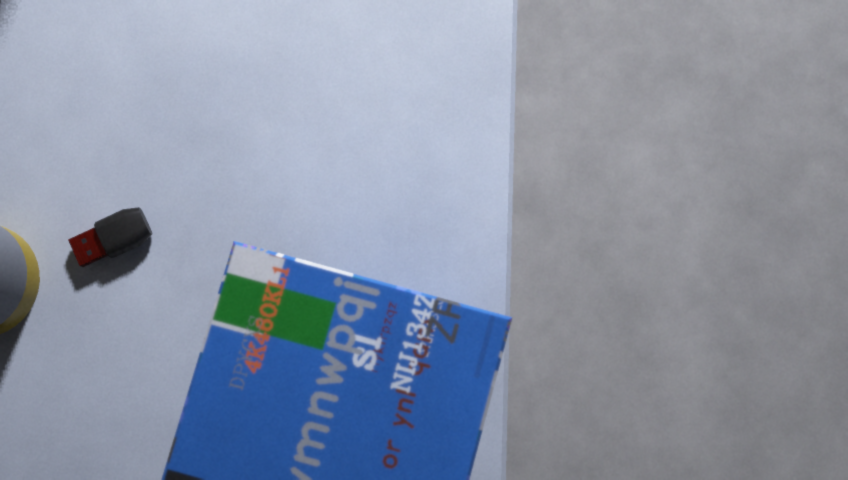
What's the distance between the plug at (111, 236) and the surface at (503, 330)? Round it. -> 9 inches
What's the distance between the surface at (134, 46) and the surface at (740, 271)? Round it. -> 30 inches
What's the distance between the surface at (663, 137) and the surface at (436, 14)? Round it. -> 27 inches
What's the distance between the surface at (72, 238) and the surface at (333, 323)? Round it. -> 9 inches
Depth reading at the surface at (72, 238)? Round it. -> 18 inches
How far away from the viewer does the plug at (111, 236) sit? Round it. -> 18 inches
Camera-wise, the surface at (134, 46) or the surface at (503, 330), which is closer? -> the surface at (503, 330)
